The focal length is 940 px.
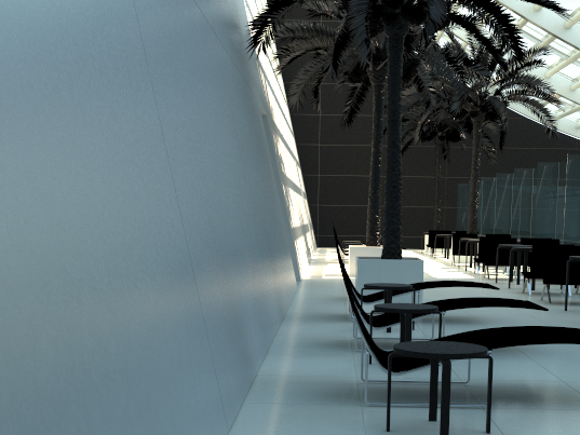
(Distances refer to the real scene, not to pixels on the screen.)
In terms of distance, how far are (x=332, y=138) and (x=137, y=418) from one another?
36.3m

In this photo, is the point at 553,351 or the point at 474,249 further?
the point at 474,249

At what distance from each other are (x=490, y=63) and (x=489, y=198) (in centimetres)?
547

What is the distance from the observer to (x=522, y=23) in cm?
2825

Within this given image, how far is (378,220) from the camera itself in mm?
20504

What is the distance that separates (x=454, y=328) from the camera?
427 inches

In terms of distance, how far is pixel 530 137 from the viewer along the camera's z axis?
128 ft

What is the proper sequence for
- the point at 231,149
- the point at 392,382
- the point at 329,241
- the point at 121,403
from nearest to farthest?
the point at 121,403, the point at 392,382, the point at 231,149, the point at 329,241

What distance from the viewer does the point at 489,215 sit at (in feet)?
102

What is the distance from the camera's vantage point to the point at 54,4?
3583 mm

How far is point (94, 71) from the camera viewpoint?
13.1 ft

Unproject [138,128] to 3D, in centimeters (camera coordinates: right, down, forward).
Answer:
(-74, -42, 471)

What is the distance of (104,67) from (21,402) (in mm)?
2218

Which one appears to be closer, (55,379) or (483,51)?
(55,379)

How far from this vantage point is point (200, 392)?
15.6ft

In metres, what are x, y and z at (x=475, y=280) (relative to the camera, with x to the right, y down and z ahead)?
(3.92, 1.33, 19.77)

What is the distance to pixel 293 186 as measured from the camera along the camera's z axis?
2544cm

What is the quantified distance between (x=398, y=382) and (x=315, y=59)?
13898mm

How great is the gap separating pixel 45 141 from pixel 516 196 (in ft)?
76.4

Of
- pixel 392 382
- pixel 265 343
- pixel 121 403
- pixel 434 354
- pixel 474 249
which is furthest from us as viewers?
pixel 474 249

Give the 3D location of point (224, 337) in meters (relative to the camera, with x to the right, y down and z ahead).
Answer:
(-0.43, 0.78, 6.08)

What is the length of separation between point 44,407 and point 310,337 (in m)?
7.52

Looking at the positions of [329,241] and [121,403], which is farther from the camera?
[329,241]
